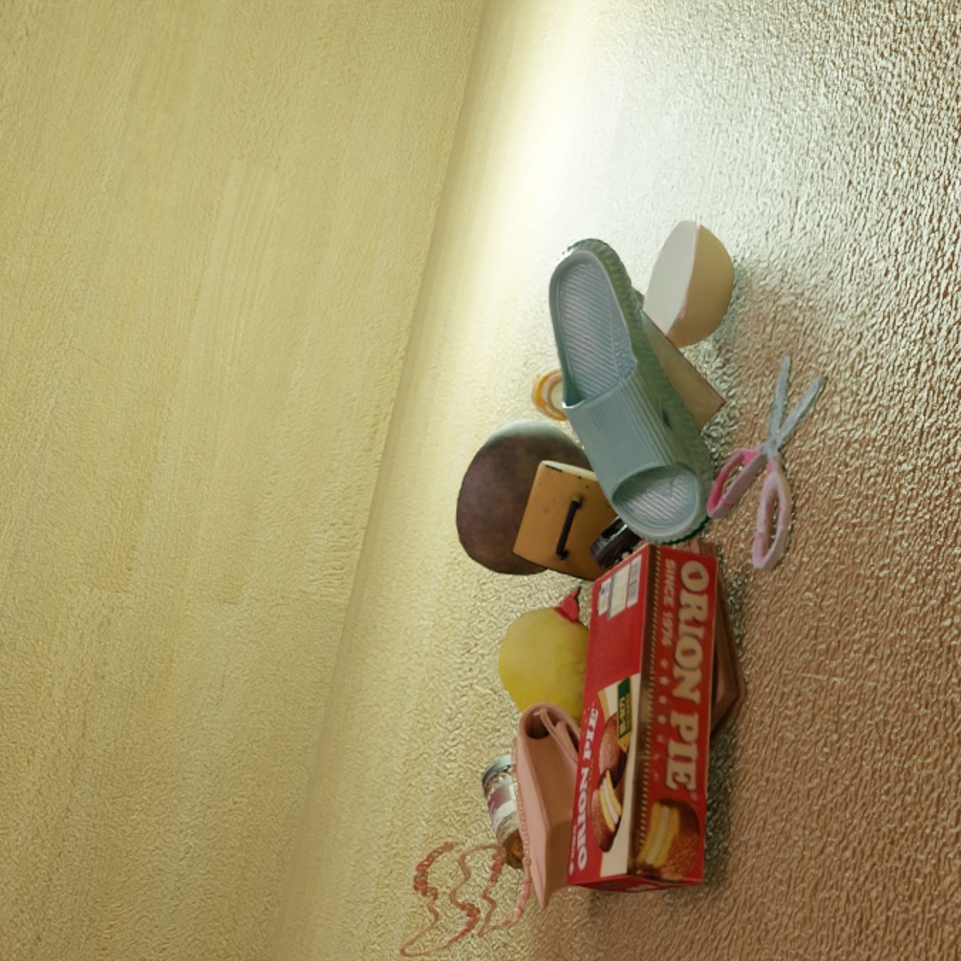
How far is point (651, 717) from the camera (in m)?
0.914
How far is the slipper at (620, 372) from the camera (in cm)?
107.7
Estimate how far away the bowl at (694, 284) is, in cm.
113.4
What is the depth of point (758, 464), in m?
0.941
